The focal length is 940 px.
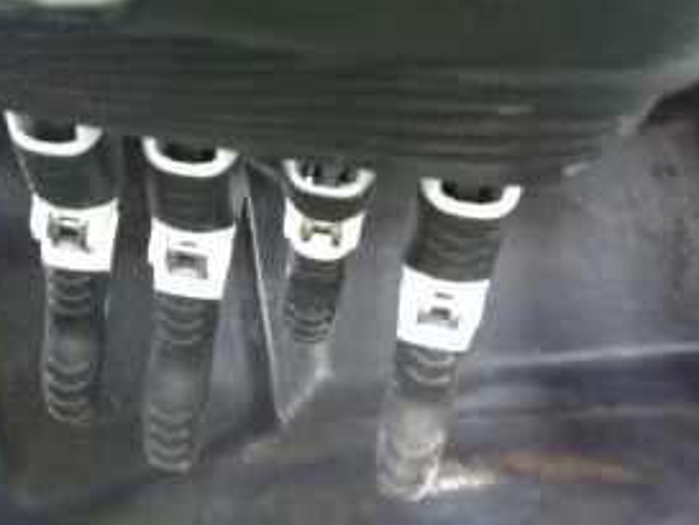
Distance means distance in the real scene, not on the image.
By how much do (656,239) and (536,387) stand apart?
113 mm

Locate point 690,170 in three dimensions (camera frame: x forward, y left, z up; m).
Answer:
(0.503, -0.189, 0.053)

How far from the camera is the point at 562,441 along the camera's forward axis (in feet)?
1.60

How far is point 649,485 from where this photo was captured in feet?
1.23

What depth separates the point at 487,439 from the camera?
1.725 ft

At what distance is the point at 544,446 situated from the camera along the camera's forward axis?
0.49 m

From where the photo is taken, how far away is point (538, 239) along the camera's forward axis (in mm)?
547

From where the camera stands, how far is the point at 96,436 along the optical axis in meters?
0.43

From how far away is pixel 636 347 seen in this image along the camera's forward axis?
52.7cm

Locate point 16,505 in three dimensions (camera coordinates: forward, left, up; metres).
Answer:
(0.369, 0.139, -0.102)

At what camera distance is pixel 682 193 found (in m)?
0.51

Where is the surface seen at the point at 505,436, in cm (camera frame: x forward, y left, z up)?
(52.5, -9.0, -9.8)

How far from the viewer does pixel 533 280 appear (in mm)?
552
